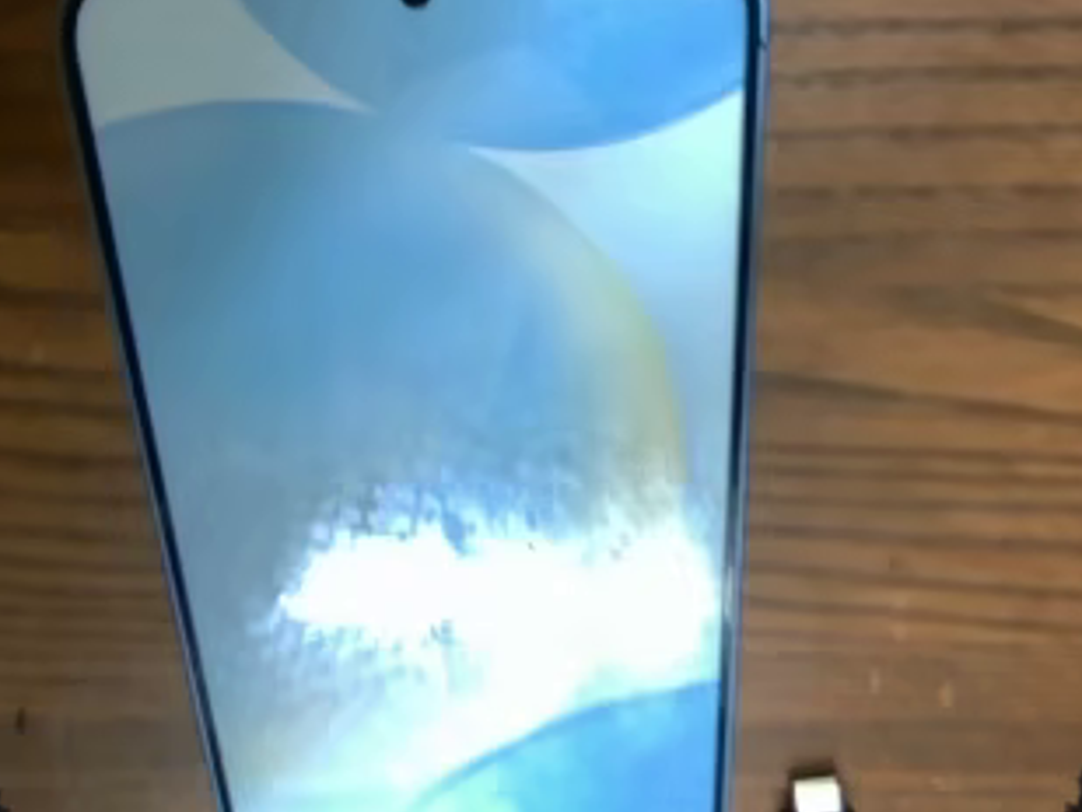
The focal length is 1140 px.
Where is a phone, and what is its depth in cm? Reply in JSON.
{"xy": [418, 134], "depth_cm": 12.3}
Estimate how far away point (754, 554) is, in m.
0.16
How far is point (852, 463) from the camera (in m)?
0.16
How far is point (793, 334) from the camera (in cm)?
14.9
